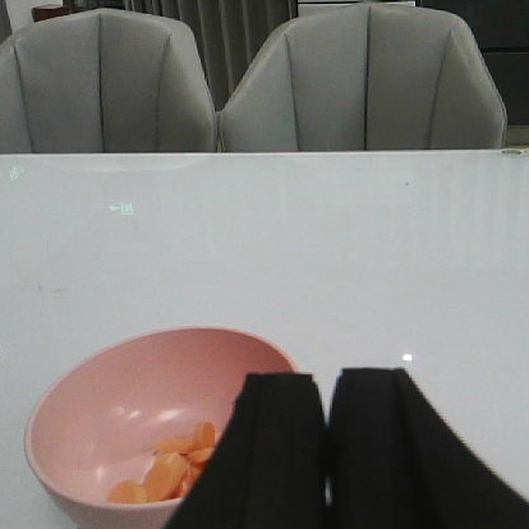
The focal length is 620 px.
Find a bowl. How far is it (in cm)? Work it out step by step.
Location: (141, 392)
Edges: (62, 509), (213, 327)
Size in pixels = √((213 - 62)² + (509 - 327)²) = 236 px
Real size ≈ 13.4 cm
Distance = focal length · real size / size in pixels = 620 · 13.4 / 236 = 35.2 cm
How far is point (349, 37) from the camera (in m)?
1.097
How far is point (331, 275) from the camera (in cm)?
54.9
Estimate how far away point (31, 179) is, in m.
0.823
